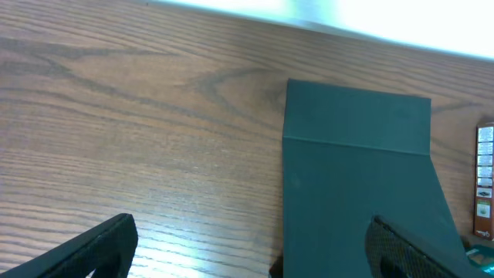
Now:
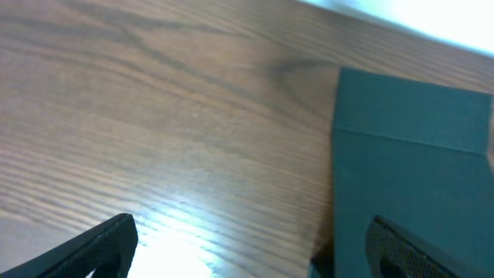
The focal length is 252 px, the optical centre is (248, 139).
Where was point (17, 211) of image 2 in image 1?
out of view
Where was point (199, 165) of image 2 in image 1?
[142, 186]
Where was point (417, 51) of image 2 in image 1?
[341, 48]
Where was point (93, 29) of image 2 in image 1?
[18, 65]
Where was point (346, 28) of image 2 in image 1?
[270, 35]
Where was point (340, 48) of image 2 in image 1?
[268, 54]
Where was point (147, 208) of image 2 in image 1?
hidden
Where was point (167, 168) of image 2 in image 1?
[109, 194]
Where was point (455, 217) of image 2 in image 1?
[394, 200]
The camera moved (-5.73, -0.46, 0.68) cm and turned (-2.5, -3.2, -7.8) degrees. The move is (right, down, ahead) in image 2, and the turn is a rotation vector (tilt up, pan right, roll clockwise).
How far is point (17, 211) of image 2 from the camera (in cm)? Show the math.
Same point in image 1: out of view, so can't triangulate
Depth: about 29.3 cm
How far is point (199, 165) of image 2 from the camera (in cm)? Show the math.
Same point in image 1: (142, 186)
Lens distortion: small
Without the rotation = (142, 186) rotated by (2.5, 3.2, 7.8) degrees = (154, 160)
Parallax in x = 154 - 199 = -45 px
Pixels from centre = 154 - 248 = -94 px
Depth = (focal length * move right - pixels from centre * move ahead) / parallax = (252 * (-5.73) - (-94) * 0.68) / (-45) = (-1443.96 - (-63.92)) / (-45) = -1380.04 / (-45) = 30.7 cm
